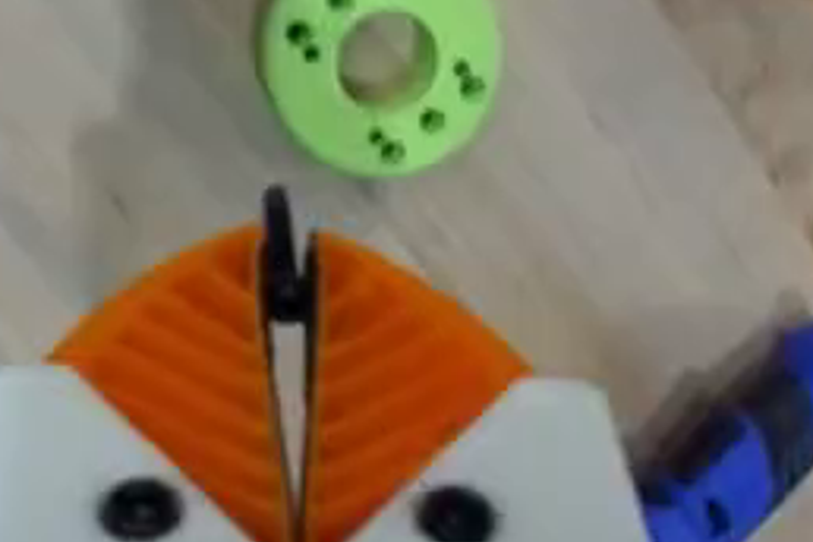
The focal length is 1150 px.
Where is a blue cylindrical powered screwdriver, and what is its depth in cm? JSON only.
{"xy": [735, 464], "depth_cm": 48.0}
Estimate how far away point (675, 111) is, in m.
0.47
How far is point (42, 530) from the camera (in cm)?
13.8
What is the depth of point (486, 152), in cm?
46.0
